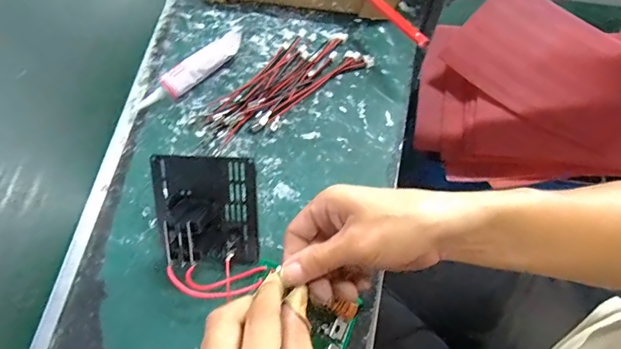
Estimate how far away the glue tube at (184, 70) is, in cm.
40.3
